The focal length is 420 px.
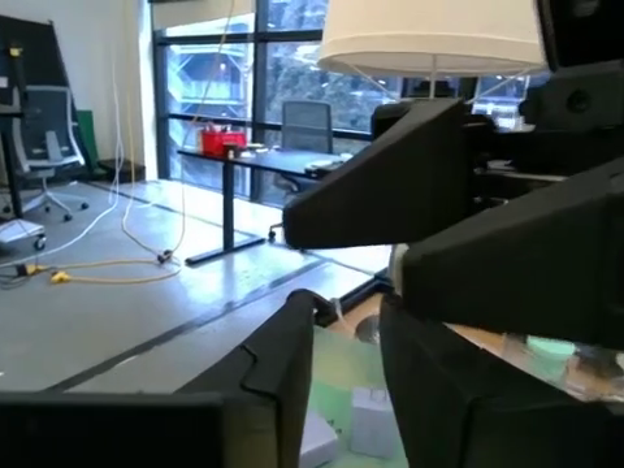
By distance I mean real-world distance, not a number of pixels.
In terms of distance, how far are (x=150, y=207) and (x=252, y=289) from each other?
180.0 cm

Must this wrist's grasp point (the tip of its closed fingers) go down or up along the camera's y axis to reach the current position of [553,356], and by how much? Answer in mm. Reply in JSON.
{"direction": "down", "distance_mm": 101}

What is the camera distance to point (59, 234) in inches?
120.73

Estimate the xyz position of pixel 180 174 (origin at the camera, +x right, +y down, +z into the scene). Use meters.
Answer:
(-1.430, -0.639, 4.536)

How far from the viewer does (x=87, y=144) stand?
4288 millimetres

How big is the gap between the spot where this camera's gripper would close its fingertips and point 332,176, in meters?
0.038

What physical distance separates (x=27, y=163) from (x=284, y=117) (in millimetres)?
1935

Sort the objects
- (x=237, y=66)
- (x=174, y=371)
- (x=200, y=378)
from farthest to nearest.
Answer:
1. (x=237, y=66)
2. (x=174, y=371)
3. (x=200, y=378)

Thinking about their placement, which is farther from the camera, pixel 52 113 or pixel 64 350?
pixel 52 113

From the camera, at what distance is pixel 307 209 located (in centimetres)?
11.4

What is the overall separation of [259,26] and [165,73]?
126.0cm

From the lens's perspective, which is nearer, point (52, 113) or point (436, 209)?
point (436, 209)

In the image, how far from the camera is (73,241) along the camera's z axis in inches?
116.72

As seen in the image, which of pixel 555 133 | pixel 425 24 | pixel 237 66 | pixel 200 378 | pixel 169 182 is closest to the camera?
pixel 200 378

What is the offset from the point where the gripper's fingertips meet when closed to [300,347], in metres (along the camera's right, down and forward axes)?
(-0.010, 0.000, -0.034)

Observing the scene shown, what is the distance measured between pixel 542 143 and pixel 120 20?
16.293 feet

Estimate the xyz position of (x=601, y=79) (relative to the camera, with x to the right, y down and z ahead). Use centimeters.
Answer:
(8.6, -4.6, 12.6)

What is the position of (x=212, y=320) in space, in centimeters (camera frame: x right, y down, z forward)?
(-51.8, 45.0, 217.5)

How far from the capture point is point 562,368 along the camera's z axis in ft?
1.381

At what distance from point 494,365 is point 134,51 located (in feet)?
16.422

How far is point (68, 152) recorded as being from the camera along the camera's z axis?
325.9 centimetres

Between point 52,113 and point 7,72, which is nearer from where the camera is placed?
point 7,72

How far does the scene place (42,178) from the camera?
10.581 ft

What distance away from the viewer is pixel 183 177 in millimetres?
4485

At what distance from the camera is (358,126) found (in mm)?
3484

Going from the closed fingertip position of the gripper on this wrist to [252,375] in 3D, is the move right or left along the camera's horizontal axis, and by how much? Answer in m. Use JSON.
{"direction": "left", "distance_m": 0.017}

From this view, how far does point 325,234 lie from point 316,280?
2651 mm
